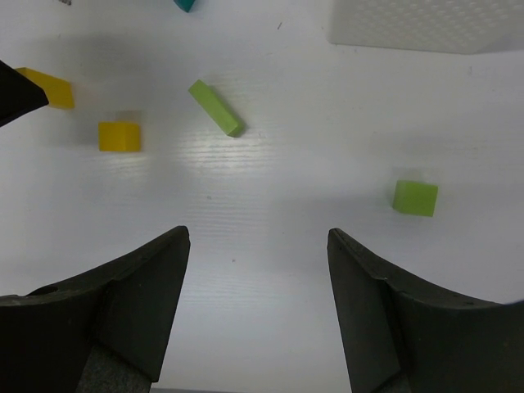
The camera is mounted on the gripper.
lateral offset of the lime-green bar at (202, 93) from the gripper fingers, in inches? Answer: 1.9 inches to the left or so.
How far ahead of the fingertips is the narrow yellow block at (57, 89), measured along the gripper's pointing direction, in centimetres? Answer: 16.8 centimetres forward.
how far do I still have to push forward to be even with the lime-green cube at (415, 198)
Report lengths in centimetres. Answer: About 7.9 centimetres.
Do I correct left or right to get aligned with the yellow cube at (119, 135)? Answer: Easy: left.
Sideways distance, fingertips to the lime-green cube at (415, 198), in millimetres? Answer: 120 millimetres to the right, more or less.
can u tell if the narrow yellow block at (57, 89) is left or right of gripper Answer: Confirmed: left.
